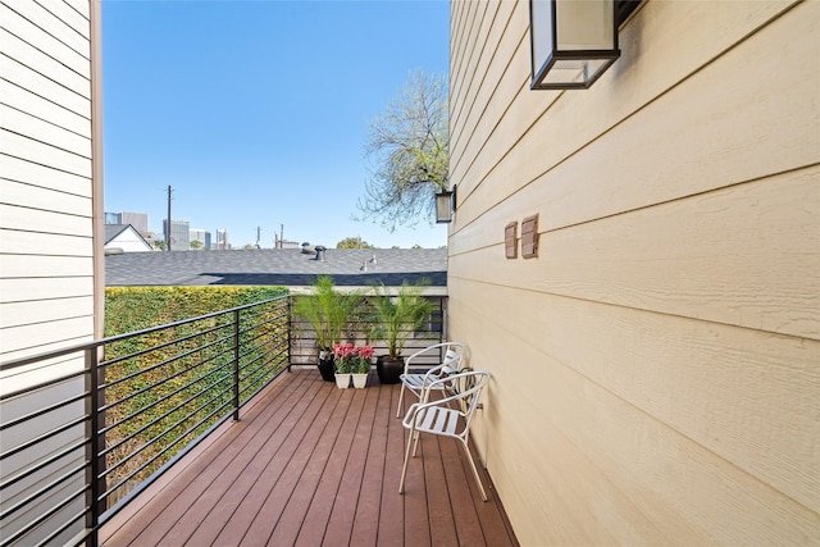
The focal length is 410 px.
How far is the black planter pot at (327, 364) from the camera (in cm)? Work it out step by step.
Endpoints: (326, 350), (326, 381)
Real size ≈ 35.2 cm
Apparent size = 381 - 350 = 31 px
Depth = focal length × real size / apparent size = 410 × 35.2 / 31 = 465.5 cm
